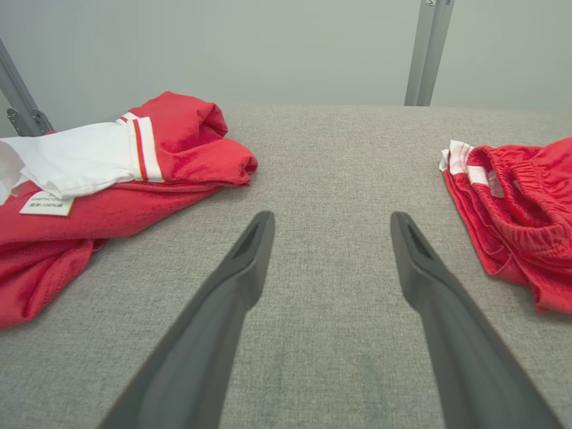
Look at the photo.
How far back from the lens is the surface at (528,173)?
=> 189 mm.
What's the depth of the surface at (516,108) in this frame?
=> The camera is 650 mm from the surface at (516,108).
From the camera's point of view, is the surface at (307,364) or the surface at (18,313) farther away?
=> Looks like the surface at (18,313).
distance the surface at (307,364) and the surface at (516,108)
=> Somewhere around 832 mm.
